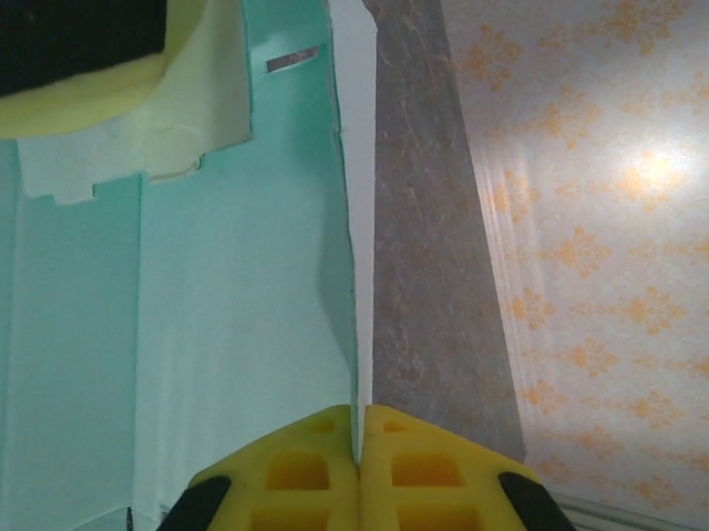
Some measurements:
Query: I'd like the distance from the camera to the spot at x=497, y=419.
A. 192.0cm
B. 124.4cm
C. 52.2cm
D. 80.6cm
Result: C
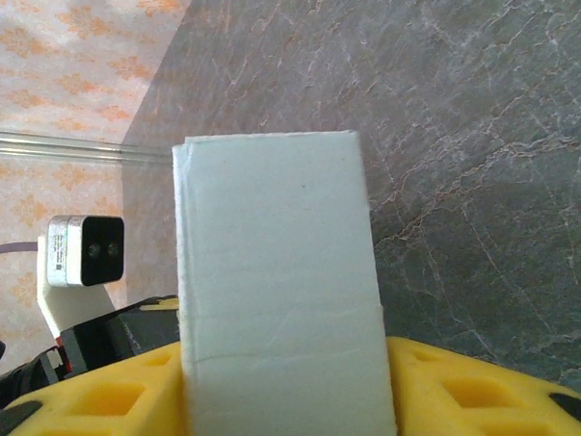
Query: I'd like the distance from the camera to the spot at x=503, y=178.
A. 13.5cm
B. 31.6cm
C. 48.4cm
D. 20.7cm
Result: A
